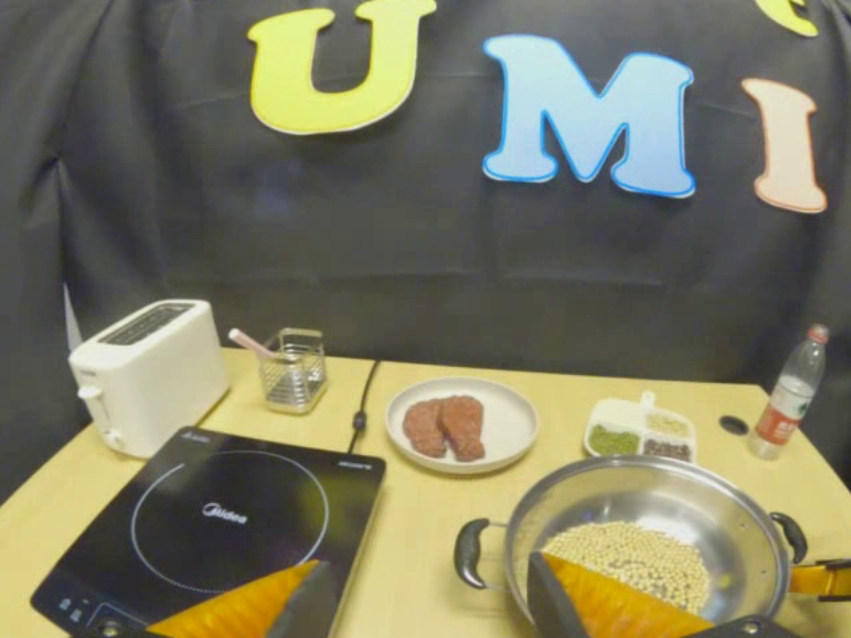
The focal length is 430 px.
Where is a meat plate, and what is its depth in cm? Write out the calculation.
Location: (511, 418)
Edges: (386, 425), (538, 425)
Apparent span = 538 − 386 = 152 px
True span ≈ 20.9 cm
Distance = focal length × true span ÷ apparent span = 430 × 20.9 ÷ 152 = 59.1 cm
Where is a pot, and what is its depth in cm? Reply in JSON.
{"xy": [654, 491], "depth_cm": 39.2}
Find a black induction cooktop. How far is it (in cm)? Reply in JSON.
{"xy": [239, 505], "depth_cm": 36.8}
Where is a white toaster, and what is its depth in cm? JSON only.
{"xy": [150, 365], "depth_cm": 45.7}
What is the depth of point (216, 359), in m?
0.614
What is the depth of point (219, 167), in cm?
64.2
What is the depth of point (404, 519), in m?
0.422
